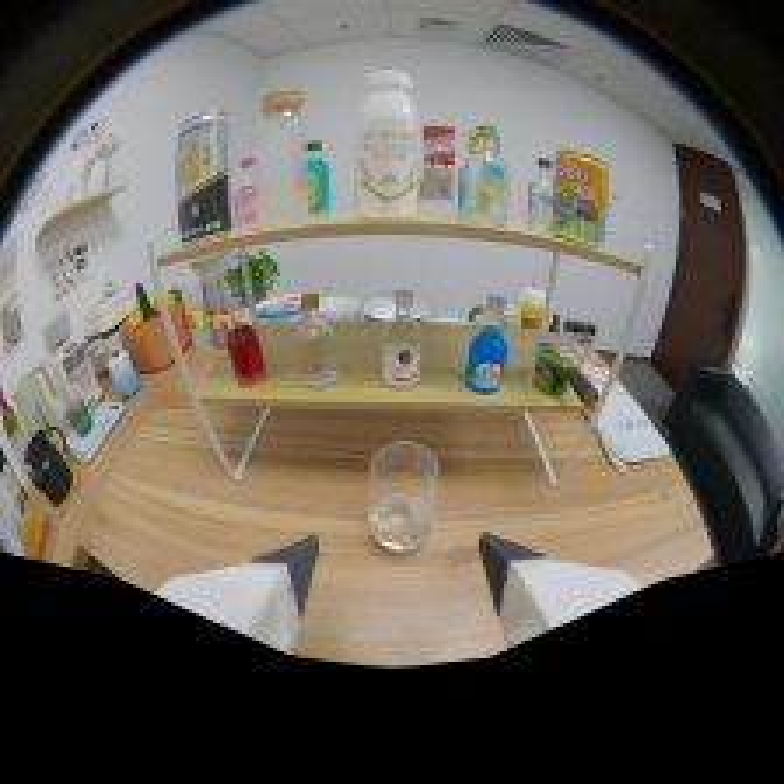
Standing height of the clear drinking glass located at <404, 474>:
13.5 centimetres.
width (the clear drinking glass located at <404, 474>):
5.5 centimetres.
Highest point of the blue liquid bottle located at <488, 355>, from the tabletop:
25.4 centimetres.
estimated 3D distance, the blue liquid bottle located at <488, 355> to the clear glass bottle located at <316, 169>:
28.2 centimetres.
